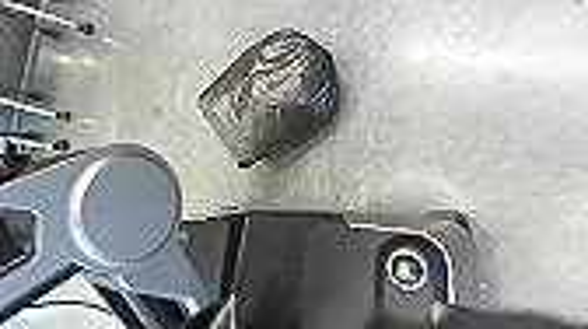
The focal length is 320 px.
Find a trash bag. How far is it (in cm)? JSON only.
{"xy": [267, 103], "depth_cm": 72.2}
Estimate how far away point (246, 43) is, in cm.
106.5
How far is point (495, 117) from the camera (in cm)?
64.5
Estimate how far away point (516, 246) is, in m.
0.592
